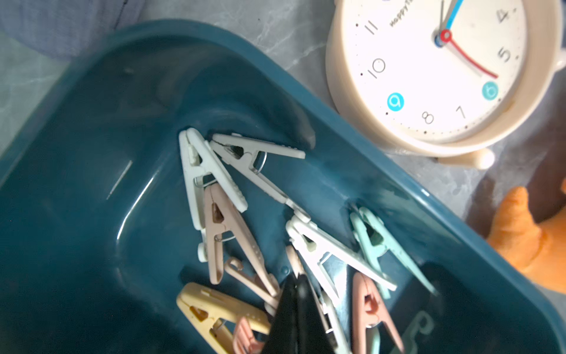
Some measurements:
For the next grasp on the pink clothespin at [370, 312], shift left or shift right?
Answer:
right
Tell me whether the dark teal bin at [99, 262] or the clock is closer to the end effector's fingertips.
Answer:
the dark teal bin
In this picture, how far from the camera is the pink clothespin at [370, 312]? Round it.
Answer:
13 cm
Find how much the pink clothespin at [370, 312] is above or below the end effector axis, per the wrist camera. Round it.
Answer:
down: 5 cm
